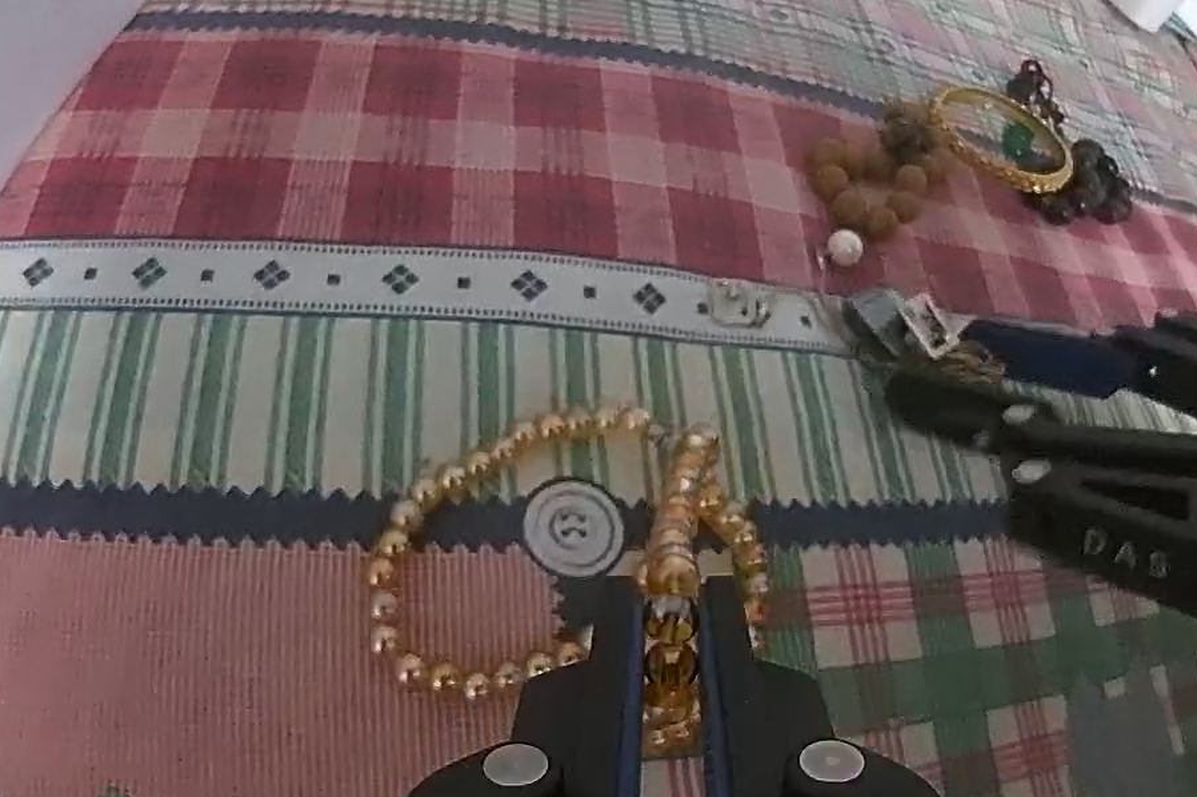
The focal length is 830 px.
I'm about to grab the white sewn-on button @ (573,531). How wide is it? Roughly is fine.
About 1 in across.

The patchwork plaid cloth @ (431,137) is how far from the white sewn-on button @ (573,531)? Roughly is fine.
About 5 in.

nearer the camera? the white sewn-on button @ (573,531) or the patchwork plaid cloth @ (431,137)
The white sewn-on button is nearer the lens.

